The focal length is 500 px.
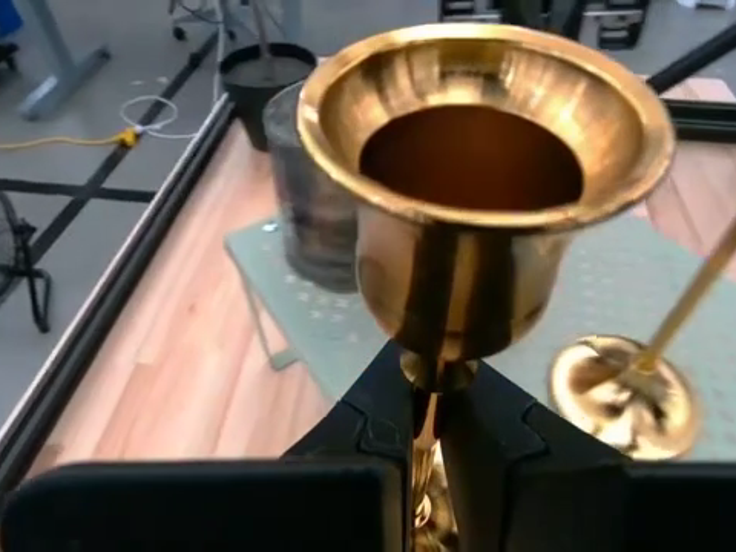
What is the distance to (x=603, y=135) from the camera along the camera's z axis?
72 mm

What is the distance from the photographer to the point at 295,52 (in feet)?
2.043

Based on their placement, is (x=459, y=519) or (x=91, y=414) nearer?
(x=459, y=519)

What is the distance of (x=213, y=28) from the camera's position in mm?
3009

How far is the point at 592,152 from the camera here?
7.3cm

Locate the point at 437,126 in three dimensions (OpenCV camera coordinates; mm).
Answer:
(12, -26, 86)

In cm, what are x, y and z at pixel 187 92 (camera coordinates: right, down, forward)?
(-90.0, -91.6, 250.2)

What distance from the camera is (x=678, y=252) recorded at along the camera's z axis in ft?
0.981

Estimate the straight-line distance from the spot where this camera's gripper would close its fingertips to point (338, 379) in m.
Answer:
0.140

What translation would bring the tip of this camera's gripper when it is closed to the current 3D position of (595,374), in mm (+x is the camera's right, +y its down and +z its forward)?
(96, 27, 123)

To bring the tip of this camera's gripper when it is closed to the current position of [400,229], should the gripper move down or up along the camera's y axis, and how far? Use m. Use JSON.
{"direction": "up", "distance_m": 0.026}

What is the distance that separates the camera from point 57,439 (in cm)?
38.6

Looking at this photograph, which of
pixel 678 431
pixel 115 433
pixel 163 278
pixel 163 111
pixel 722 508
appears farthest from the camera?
pixel 163 111

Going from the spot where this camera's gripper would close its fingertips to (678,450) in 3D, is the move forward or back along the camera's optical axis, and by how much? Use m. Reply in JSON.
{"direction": "forward", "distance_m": 0.102}

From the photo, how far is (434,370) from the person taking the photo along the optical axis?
0.079m

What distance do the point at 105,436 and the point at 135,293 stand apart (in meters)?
0.147

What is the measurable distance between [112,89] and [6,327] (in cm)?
150.4

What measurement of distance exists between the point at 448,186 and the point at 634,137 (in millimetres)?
32

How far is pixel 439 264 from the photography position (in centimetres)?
6.1

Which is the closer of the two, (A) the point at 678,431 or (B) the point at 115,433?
(A) the point at 678,431

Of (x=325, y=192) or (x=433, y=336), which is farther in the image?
(x=325, y=192)

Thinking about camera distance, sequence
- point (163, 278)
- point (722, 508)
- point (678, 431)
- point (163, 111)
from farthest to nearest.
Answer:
point (163, 111), point (163, 278), point (678, 431), point (722, 508)

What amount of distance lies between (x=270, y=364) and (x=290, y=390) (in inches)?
1.27

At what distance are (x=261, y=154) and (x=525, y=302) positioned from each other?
617 millimetres

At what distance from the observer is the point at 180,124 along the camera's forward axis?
2.300 metres

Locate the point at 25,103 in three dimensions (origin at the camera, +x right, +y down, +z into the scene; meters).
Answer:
(-1.642, -0.827, 2.404)

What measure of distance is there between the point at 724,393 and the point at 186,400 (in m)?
0.367
